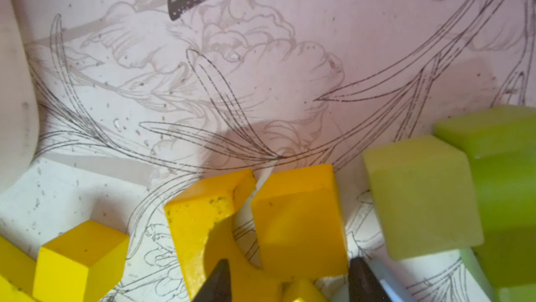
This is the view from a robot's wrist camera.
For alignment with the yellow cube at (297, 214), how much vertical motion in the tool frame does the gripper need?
1.8 cm up
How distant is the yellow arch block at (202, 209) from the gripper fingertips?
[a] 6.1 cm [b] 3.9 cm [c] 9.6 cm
[b]
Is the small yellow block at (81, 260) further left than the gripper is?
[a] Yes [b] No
[a]
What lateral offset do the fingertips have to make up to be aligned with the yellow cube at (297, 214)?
0.2 cm right
